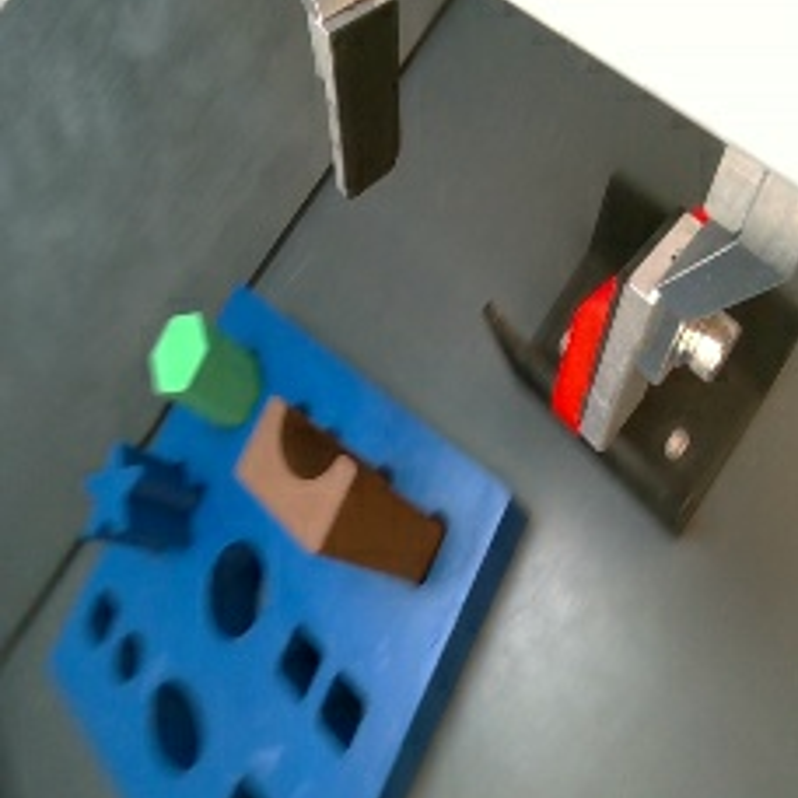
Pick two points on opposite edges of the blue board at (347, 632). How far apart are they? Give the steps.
Real size ≈ 18.3 cm
Opposite edges: (177, 549), (450, 683)
Apparent size = sqrt((450 - 177)^2 + (683 - 549)^2) = 304 px
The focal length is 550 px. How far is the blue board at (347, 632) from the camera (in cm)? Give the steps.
Distance from the camera = focal length * real size / apparent size = 550 * 18.3 / 304 = 33.1 cm
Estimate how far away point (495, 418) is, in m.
0.349
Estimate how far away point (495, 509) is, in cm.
28.4
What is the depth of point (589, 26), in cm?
7.9
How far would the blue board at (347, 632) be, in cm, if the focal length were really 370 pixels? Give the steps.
Distance from the camera = focal length * real size / apparent size = 370 * 18.3 / 304 = 22.3 cm
